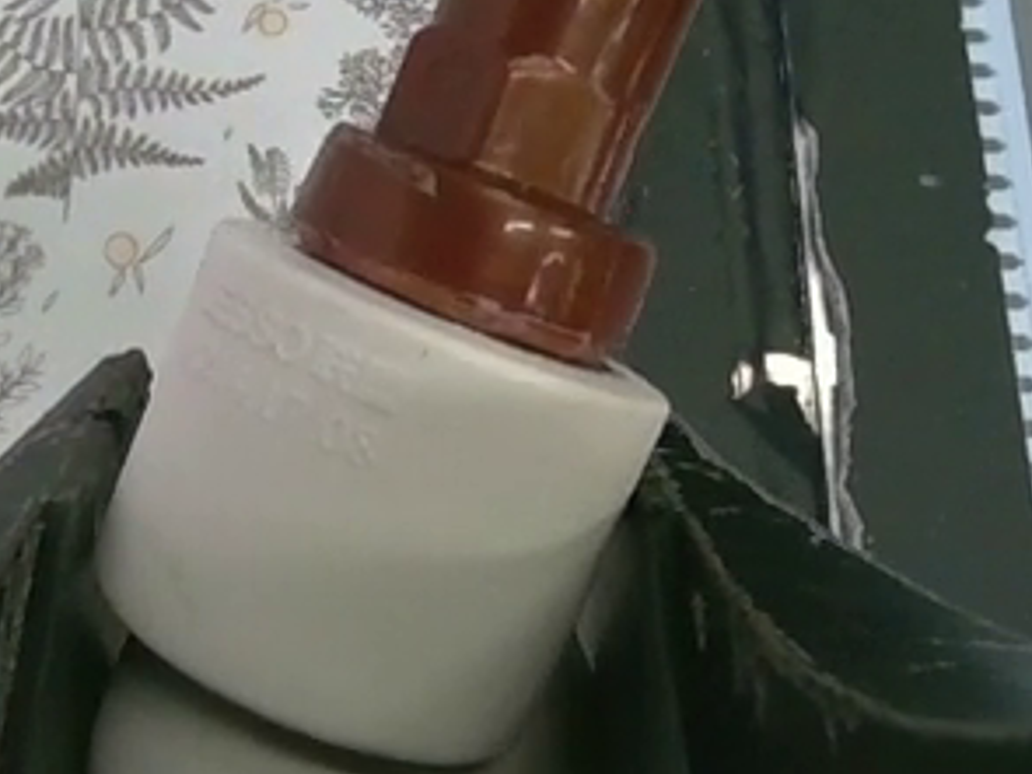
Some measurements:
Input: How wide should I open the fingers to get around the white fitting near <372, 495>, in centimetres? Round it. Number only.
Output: 4
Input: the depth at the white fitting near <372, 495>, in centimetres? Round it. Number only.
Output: 10
